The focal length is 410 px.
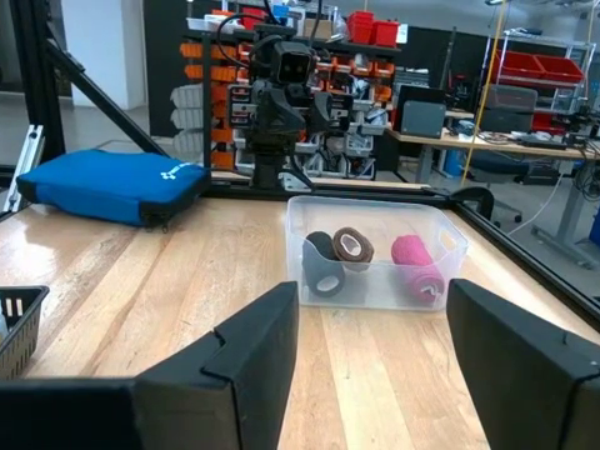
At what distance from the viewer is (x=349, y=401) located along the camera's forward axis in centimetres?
30.3

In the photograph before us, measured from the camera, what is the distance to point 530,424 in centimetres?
6.5

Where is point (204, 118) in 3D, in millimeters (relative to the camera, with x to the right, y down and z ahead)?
(-600, -680, 2624)

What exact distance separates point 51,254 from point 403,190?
0.609m

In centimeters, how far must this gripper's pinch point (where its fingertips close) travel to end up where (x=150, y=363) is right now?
28.1

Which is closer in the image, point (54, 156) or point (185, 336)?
point (185, 336)

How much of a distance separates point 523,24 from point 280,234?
5619 millimetres

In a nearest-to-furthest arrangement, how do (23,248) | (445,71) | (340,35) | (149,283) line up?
(149,283) → (23,248) → (340,35) → (445,71)

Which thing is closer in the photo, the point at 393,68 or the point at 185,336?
the point at 185,336

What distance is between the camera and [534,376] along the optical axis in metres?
0.064

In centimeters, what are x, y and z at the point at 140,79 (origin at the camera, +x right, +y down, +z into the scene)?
(-203.2, -187.1, 535.5)

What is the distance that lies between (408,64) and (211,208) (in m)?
4.595

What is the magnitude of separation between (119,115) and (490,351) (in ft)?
2.335

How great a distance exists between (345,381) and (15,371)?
24.2 centimetres

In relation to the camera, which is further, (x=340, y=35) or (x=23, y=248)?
(x=340, y=35)

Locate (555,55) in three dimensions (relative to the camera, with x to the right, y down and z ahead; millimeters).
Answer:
(3165, -2099, 4713)

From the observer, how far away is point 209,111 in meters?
2.602

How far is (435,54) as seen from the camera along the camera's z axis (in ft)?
15.129

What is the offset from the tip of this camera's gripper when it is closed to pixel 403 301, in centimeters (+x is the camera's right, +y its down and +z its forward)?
(9.2, 6.4, 31.9)

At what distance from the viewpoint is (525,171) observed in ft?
9.835

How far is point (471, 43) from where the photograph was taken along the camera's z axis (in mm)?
4569

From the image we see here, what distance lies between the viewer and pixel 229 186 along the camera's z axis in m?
0.734

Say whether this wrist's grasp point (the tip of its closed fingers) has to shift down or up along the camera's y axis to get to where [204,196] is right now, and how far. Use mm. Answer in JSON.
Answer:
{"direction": "up", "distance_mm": 69}

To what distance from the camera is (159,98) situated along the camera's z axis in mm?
4066

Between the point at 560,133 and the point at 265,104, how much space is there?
3262mm

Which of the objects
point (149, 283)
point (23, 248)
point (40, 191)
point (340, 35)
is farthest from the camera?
point (340, 35)

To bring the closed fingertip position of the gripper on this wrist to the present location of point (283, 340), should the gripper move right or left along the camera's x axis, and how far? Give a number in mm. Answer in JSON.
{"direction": "left", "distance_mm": 23}
